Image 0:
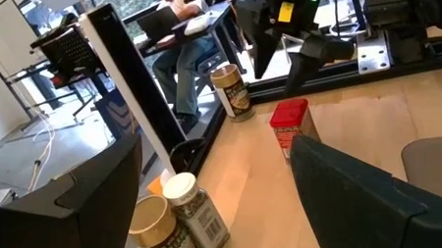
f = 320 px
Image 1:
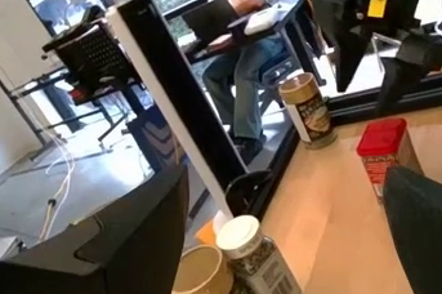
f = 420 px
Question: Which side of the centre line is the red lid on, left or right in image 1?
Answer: right

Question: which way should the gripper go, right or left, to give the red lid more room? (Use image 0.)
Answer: left

